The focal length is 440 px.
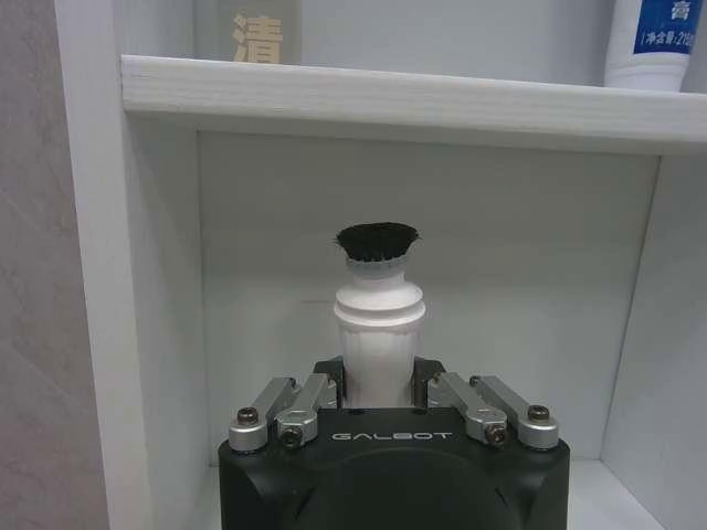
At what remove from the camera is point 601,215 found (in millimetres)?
267

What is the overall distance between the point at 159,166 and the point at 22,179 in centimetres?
12.0

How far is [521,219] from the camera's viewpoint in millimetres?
263

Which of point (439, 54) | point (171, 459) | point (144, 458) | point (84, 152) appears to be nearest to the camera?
point (84, 152)

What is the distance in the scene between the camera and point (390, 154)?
0.813 ft

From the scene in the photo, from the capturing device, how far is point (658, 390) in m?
0.259

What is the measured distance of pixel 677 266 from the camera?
0.815 feet

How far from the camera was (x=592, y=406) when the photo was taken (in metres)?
0.299

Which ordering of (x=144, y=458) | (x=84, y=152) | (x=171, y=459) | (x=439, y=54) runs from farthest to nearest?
1. (x=439, y=54)
2. (x=171, y=459)
3. (x=144, y=458)
4. (x=84, y=152)

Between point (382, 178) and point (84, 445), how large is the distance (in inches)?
9.74

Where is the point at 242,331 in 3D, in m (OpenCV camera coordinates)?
(-0.067, 0.037, 0.263)

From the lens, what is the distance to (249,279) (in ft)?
0.843

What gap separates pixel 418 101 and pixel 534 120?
45 mm

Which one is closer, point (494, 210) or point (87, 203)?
point (87, 203)

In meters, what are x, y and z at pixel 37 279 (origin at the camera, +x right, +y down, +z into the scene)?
(-0.181, 0.005, 0.247)

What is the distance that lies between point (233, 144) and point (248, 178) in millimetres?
20

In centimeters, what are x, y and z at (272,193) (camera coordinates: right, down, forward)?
(-4.6, -4.4, 24.7)

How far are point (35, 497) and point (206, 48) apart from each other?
29.3 cm

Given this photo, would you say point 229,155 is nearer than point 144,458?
No

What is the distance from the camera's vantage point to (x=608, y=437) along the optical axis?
303 millimetres

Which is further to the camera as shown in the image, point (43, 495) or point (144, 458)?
point (43, 495)

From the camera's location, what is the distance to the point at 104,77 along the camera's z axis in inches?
5.20

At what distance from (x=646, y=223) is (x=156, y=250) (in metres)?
0.281
